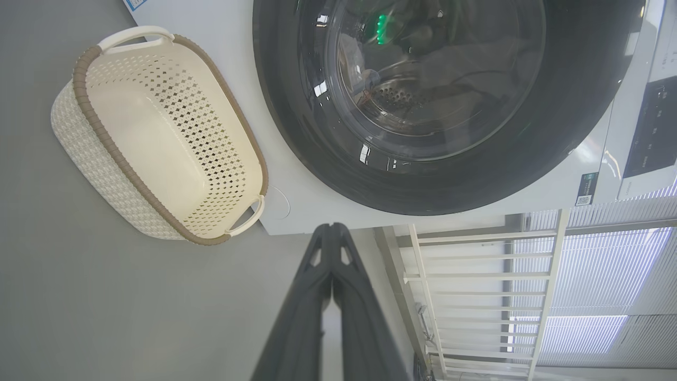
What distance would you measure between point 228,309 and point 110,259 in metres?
0.243

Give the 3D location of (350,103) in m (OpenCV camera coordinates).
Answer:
(0.022, -0.132, 0.428)

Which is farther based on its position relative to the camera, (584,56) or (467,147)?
(467,147)

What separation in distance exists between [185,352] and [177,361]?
0.017m

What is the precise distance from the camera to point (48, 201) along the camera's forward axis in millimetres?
292

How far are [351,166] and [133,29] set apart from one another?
1.083 feet

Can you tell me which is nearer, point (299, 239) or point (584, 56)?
point (584, 56)

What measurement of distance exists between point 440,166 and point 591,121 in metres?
0.188

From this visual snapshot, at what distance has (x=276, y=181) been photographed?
526 mm

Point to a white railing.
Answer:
(475,275)

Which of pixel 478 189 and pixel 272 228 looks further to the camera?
pixel 272 228

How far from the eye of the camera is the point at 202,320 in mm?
455

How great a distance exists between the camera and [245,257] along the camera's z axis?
581mm

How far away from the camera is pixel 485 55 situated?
0.351 meters

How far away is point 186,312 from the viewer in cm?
43.1

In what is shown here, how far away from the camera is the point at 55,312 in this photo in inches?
11.08

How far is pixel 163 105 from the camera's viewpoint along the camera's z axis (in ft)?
1.452

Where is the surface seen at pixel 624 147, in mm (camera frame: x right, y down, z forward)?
(403, -51, 343)
